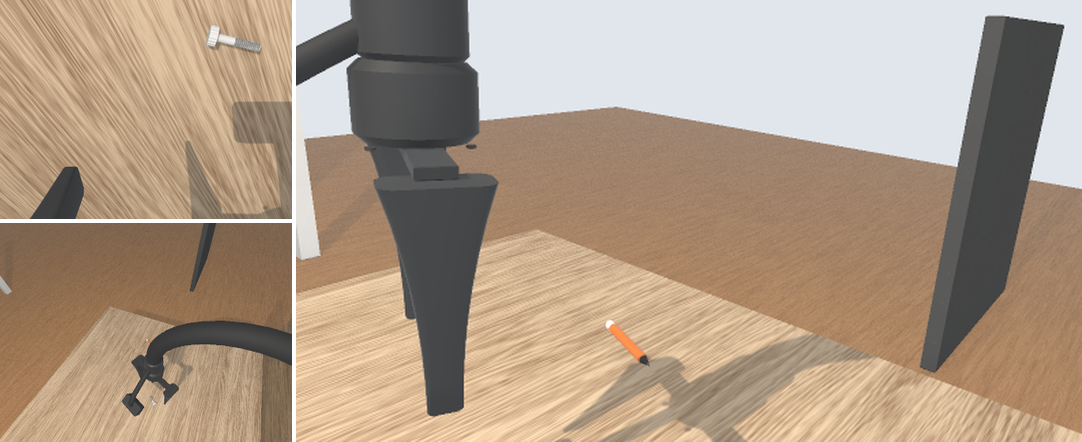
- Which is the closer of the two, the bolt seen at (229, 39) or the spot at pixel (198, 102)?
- Closer: the bolt seen at (229, 39)
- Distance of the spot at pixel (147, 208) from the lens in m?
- The depth is 0.360 m.
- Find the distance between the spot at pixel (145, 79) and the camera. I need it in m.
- Somewhere near 0.265 m.
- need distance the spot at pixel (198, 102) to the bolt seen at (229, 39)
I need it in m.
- Best guess: 0.065 m.
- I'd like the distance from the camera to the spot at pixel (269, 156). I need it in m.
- That's 0.291 m.
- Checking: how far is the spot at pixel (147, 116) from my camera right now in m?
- Its depth is about 0.286 m.
